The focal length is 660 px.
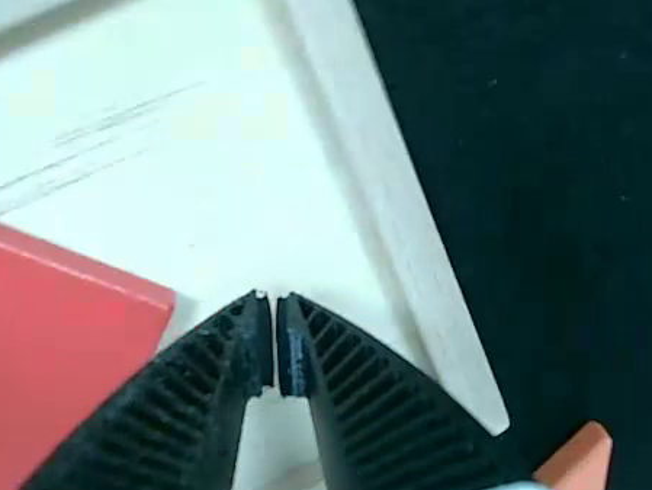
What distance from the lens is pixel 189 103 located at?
4.67 inches

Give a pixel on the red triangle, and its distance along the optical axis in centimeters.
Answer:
[2, 349], 12.5 centimeters

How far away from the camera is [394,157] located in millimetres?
126

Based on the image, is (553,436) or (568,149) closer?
(568,149)

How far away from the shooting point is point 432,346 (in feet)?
0.46

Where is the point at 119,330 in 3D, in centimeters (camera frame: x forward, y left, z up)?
(12.8, 4.0, -1.7)

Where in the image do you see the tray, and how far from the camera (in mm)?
(363, 162), 126 mm

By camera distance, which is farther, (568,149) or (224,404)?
(568,149)

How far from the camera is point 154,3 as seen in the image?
11.1 cm

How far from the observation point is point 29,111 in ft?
0.37

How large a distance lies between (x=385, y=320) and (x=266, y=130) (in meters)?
0.05

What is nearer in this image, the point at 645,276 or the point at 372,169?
the point at 372,169

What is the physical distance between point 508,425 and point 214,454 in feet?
0.26

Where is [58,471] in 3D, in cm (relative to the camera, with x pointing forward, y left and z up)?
(8.6, 3.4, -2.9)

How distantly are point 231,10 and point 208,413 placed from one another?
68mm

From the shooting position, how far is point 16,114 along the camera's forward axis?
11.3 centimetres

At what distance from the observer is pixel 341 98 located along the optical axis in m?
0.12

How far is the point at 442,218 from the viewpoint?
138 mm

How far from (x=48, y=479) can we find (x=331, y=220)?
2.69 inches
